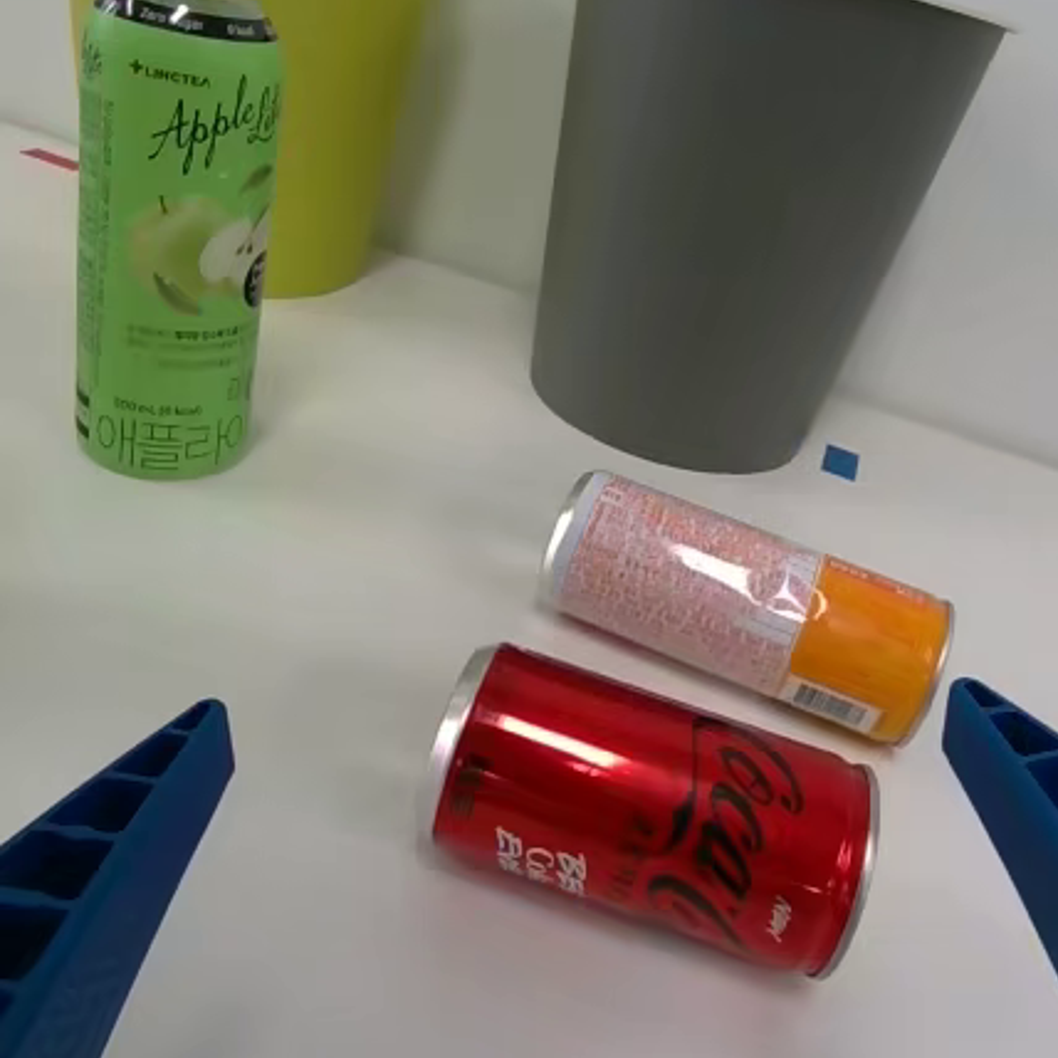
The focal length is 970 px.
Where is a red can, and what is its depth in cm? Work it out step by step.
Location: (653, 807)
Edges: (436, 737), (869, 884)
Span in the image = √((869 - 436)² + (884 - 737)²) = 457 px
True span ≈ 10.5 cm
Depth = focal length × true span / span in the image = 970 × 10.5 / 457 = 22.3 cm
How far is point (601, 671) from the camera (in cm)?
33.0
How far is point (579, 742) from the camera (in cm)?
22.9
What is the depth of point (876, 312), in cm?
59.9
